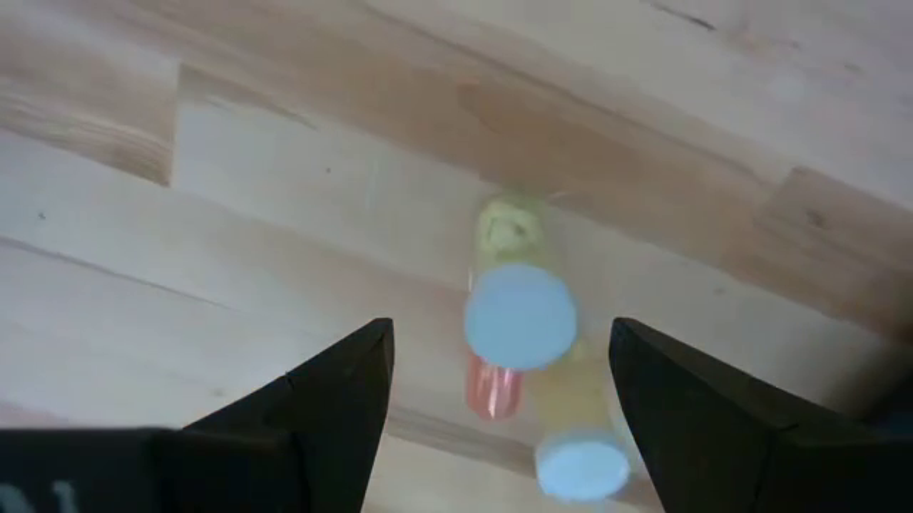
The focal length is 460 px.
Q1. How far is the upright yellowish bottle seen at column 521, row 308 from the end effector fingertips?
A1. 0.008 metres

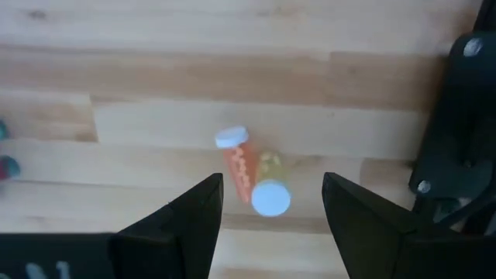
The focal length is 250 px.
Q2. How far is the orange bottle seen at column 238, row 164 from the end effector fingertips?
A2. 0.123 metres

